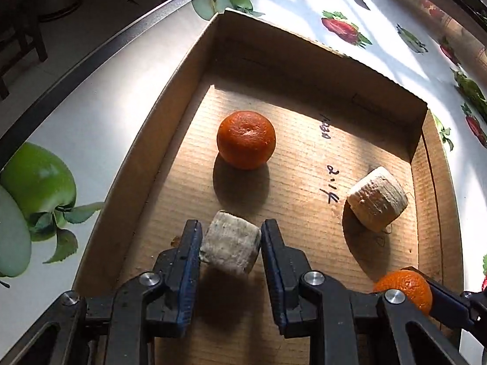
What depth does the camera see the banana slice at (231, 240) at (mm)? 111 mm
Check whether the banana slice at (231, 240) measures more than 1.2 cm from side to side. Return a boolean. true
